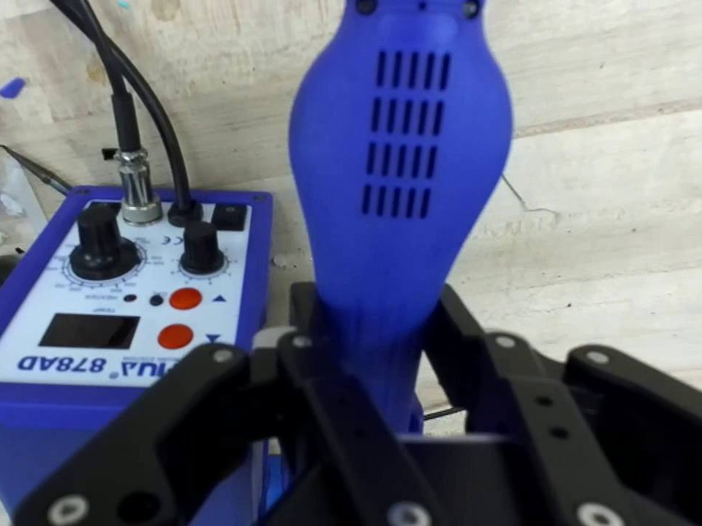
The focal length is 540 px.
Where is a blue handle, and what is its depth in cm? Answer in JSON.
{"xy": [401, 126], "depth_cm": 12.2}
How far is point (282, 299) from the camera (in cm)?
30.9
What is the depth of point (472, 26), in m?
0.117
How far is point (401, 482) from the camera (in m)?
0.075
